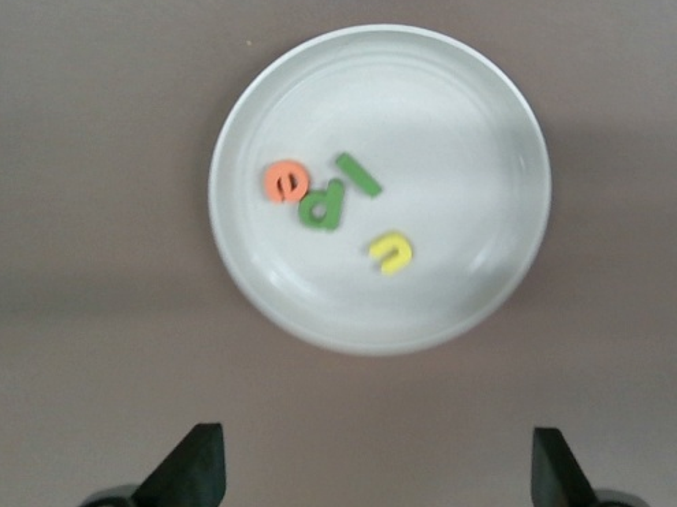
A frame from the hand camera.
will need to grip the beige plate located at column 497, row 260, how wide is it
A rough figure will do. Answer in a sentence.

From the image, the width of the beige plate located at column 497, row 260 is estimated at 8 in.

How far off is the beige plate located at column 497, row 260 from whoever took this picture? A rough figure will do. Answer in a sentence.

The range from the camera to the beige plate located at column 497, row 260 is 14 in.

